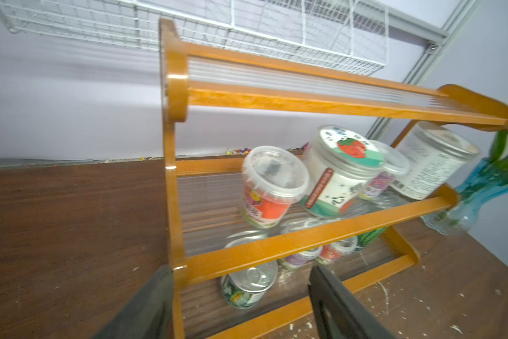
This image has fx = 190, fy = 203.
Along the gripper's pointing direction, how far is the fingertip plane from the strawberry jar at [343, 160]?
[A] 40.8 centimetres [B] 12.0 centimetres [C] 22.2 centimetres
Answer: [B] 12.0 centimetres
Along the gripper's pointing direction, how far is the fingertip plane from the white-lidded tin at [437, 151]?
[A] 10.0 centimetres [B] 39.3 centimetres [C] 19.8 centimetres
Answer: [C] 19.8 centimetres
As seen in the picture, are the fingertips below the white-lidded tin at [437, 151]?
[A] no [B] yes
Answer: [B] yes
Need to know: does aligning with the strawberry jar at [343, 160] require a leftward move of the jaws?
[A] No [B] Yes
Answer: [A] No
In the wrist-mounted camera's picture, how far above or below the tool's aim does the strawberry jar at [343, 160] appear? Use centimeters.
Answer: up by 0.3 centimetres
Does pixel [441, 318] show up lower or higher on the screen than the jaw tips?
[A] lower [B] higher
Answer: [A] lower
